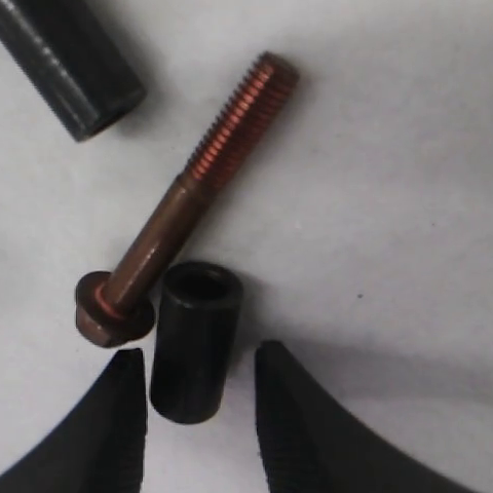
grip width for the black sleeve at x=195, y=344:
1.6 cm
real length of the black sleeve at x=195, y=344:
3.6 cm
depth of the copper bolt at x=183, y=220:
10.1 cm
the black sleeve at x=195, y=344 distance from viewpoint:
10.3 cm
